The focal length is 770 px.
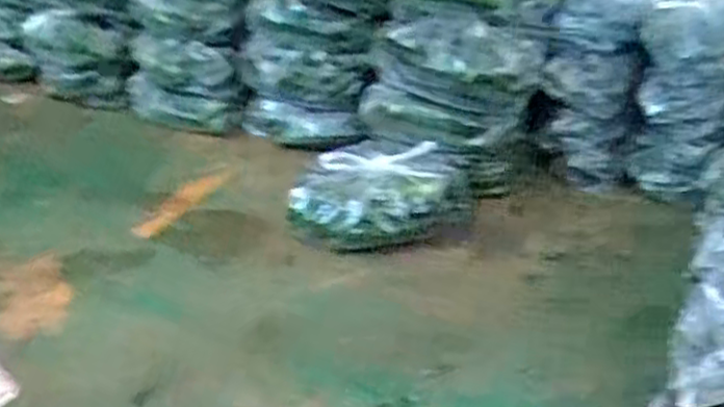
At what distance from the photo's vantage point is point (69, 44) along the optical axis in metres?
2.037

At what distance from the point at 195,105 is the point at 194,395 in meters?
0.950

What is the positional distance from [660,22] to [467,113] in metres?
0.471

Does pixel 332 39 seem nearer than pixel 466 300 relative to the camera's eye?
No

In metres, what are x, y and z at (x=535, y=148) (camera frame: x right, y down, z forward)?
(0.390, -0.124, 1.735)

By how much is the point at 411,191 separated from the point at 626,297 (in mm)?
469

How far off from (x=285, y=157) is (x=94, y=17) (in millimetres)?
699

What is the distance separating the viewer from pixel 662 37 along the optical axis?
1660mm

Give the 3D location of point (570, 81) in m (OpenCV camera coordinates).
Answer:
(0.464, -0.271, 1.710)

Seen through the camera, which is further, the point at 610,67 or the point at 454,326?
the point at 610,67

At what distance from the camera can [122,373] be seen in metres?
1.216

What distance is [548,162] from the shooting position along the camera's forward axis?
175.5cm

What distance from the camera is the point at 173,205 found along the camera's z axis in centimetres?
170.4

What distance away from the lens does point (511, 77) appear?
5.346ft

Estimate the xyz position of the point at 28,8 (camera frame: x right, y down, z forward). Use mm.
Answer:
(-942, -550, 2204)

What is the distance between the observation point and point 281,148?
76.42 inches

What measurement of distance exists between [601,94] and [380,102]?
0.498 metres

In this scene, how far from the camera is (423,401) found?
1.197 metres

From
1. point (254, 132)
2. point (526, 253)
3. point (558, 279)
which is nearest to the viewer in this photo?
point (558, 279)

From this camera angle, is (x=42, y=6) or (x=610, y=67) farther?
(x=42, y=6)

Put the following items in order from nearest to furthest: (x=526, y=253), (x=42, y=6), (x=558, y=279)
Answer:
(x=558, y=279)
(x=526, y=253)
(x=42, y=6)

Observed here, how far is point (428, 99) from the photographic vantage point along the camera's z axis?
1671 mm

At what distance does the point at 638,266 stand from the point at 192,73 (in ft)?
3.764
